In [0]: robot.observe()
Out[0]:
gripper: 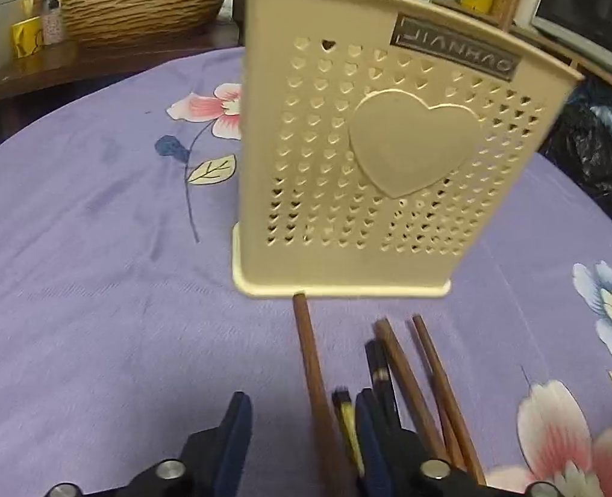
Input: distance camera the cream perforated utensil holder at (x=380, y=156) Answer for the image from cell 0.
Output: 0.143 meters
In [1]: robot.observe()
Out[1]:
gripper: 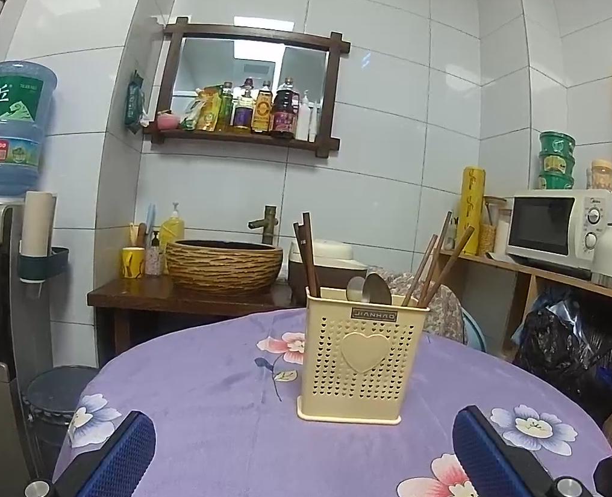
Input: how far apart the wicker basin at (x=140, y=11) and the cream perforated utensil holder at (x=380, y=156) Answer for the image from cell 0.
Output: 0.690 meters
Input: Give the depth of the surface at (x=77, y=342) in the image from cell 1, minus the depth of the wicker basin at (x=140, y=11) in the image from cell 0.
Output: 0.435 meters
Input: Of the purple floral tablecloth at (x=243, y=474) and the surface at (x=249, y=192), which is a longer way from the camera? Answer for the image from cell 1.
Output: the surface at (x=249, y=192)
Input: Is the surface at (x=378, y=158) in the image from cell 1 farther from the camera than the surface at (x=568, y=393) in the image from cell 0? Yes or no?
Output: yes
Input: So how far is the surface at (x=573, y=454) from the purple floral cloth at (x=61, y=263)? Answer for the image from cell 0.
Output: 0.325 meters
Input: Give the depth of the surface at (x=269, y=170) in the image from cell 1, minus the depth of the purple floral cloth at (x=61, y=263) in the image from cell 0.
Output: 1.277 meters
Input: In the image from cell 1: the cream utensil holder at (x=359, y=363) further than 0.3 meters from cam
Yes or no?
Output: yes
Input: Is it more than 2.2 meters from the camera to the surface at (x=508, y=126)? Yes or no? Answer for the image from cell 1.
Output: no
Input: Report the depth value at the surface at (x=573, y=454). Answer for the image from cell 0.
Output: 0.147 meters
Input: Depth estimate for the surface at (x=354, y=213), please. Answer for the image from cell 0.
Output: 0.167 meters
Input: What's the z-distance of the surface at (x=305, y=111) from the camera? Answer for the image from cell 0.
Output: 0.126 meters
